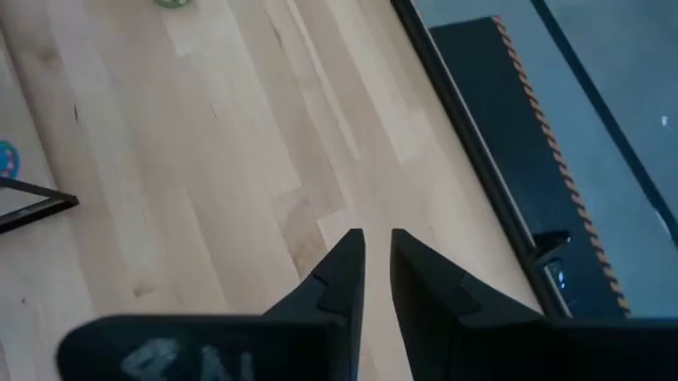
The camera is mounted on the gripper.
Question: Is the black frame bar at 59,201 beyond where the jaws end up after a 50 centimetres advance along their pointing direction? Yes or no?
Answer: No

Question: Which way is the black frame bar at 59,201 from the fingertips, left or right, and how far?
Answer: About 33.9 centimetres left, I think.

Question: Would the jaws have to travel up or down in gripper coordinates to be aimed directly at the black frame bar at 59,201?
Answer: Move the gripper down.

